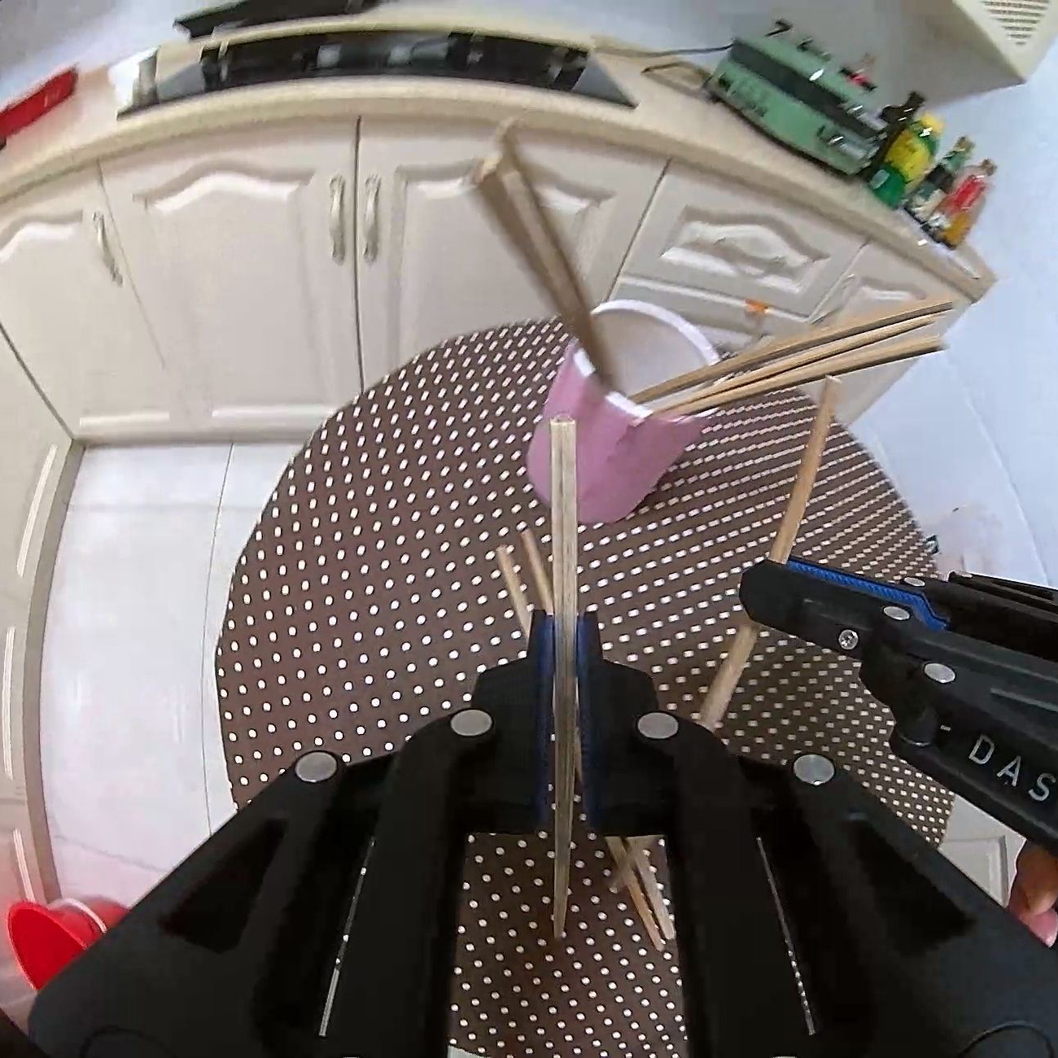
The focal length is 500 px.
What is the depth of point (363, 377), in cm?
84.8
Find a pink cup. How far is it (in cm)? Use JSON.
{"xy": [627, 442], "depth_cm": 23.2}
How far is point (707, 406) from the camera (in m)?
0.218
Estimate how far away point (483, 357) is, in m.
0.348
